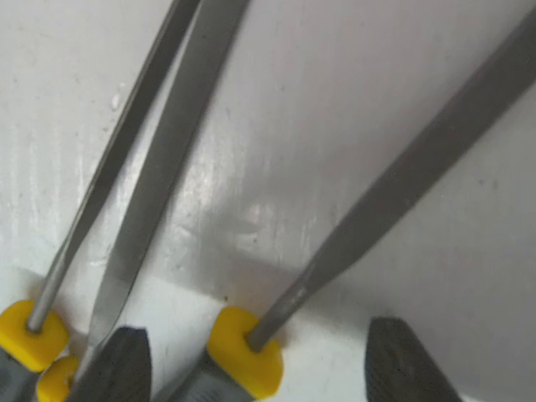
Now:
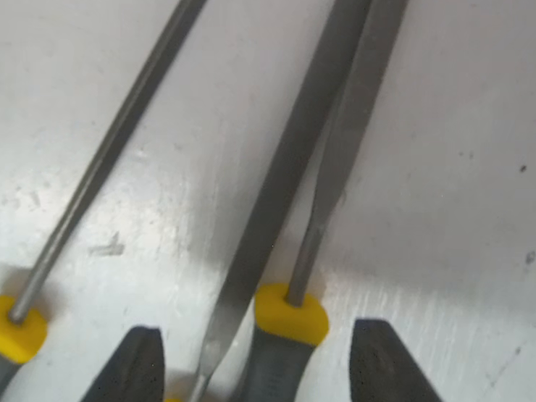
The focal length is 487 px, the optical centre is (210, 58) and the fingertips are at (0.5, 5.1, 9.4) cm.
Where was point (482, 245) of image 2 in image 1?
[520, 297]
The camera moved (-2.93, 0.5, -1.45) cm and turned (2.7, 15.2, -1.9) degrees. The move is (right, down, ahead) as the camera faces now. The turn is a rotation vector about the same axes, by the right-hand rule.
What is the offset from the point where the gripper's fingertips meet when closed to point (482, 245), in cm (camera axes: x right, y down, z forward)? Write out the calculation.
In image 1: (520, 297)
Lens distortion: small
Corrected for the turn = (520, 297) rotated by (-2.7, -15.2, 1.9) degrees = (359, 303)
Parallax in x = 359 - 482 = -123 px
Pixels from centre = 359 - 210 = 149 px
Depth = (focal length · move right - pixels from centre · move ahead) / parallax = (487 · (-2.93) - 149 · (-1.45)) / (-123) = (-1426.91 - (-216.05)) / (-123) = -1210.86 / (-123) = 9.8 cm
Right of the camera ≈ 5.5 cm
Down from the camera ≈ 3.5 cm
Offset = (right, down, depth) - fingertips = (5.5, 3.5, 9.8) - (0.5, 5.1, 9.4) = (5.0, -1.6, 0.4) cm
Would closing now pinch that exact spot? maybe
